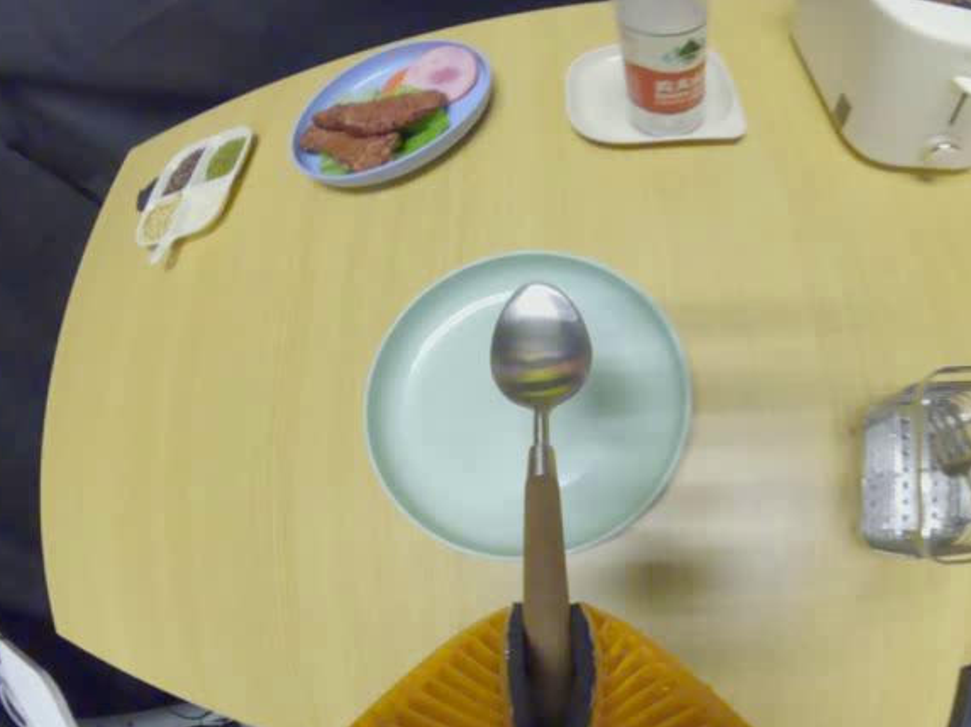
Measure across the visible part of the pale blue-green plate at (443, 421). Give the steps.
Physical size: about 20.4 cm
Edge pixels: (365, 405), (690, 405)
Apparent size = 690 - 365 = 325 px
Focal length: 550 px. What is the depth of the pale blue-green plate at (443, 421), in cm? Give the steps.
Distance = focal length * physical size / apparent size = 550 * 20.4 / 325 = 34.5 cm
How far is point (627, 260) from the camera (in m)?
0.358
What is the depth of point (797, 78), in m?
0.385
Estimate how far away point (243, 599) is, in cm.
33.2
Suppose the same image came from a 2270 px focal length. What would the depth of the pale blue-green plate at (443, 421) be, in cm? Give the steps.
Distance = focal length * physical size / apparent size = 2270 * 20.4 / 325 = 142.5 cm
